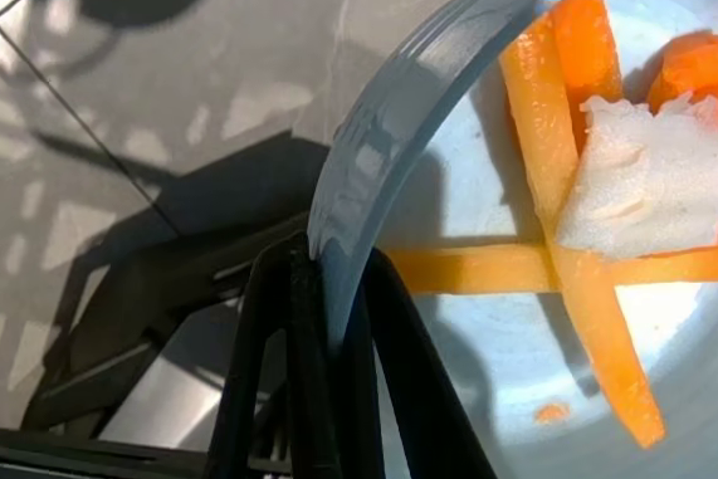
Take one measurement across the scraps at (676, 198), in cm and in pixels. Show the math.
True size ≈ 2.3 cm
Edges: (665, 253), (697, 101)
Size in pixels = √((697 - 665)² + (253 - 101)²) = 155 px
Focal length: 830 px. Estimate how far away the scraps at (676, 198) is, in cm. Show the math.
Depth = focal length × true size / size in pixels = 830 × 2.3 / 155 = 12.3 cm
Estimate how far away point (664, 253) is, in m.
0.13
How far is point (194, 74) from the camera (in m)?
0.71
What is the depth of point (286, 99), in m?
0.73
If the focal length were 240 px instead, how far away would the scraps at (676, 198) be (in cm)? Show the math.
Depth = focal length × true size / size in pixels = 240 × 2.3 / 155 = 3.6 cm
